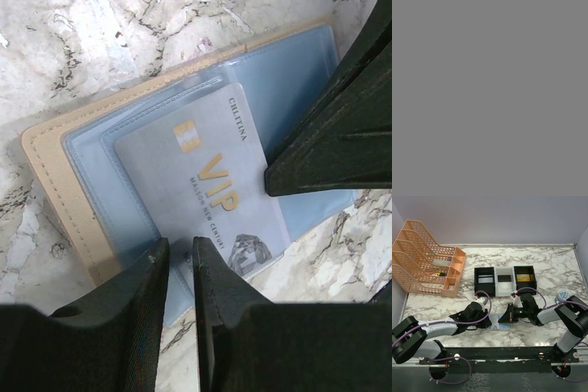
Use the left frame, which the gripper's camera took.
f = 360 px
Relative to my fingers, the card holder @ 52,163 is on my left.
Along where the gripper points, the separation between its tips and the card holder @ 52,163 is 7 millimetres.
